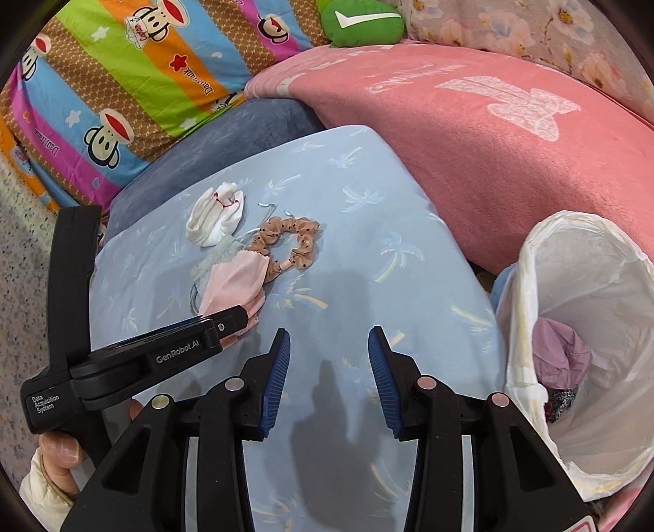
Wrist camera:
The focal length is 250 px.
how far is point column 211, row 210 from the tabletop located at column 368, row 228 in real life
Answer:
7 inches.
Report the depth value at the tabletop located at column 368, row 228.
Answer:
9 inches.
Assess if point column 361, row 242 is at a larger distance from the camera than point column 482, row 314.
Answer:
Yes.
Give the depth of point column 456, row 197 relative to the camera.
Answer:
13 inches.
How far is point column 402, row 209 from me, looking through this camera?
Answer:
9 inches.
